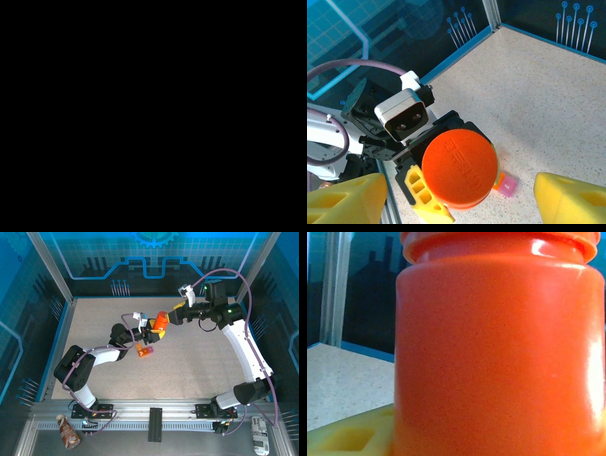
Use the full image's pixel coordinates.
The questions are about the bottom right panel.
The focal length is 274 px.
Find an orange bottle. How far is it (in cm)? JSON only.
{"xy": [498, 357], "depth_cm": 4.8}
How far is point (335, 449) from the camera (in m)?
0.061
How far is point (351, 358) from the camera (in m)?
0.657
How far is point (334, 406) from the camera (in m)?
0.488
